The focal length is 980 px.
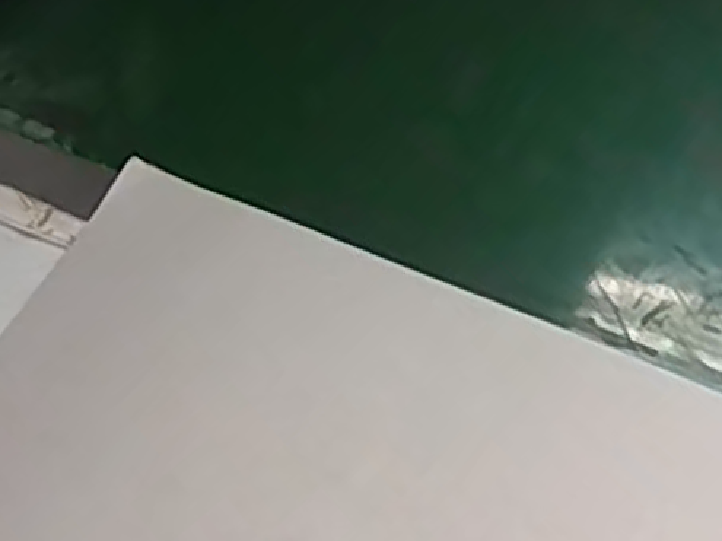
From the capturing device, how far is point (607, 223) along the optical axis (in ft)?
1.453

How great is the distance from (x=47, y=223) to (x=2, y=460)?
0.378ft

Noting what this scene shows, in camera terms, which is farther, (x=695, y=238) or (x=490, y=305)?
(x=695, y=238)

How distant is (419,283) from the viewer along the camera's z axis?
39.2 cm

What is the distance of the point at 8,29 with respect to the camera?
0.553 m

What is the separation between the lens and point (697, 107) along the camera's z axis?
48.2 cm

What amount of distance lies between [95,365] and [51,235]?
3.06 inches

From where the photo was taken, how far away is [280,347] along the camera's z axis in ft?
1.228

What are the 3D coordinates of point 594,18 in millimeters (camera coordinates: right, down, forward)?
(120, -131, 518)

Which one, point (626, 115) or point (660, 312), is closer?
point (660, 312)

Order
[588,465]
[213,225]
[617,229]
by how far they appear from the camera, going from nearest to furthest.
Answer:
[588,465] < [213,225] < [617,229]

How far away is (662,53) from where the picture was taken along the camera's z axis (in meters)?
0.505

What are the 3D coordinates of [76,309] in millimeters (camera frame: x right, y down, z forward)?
(-114, 16, 385)

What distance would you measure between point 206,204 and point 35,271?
0.078 meters

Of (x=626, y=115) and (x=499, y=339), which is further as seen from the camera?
(x=626, y=115)

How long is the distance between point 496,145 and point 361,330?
0.441 ft

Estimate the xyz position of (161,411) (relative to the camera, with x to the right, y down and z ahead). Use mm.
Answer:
(-73, 52, 358)

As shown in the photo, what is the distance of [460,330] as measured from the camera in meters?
0.381

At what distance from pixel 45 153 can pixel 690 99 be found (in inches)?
12.15

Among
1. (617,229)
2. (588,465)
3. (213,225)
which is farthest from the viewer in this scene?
(617,229)

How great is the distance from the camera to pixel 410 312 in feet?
1.264

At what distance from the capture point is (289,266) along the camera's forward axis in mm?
391

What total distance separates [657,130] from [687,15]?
9.1 cm
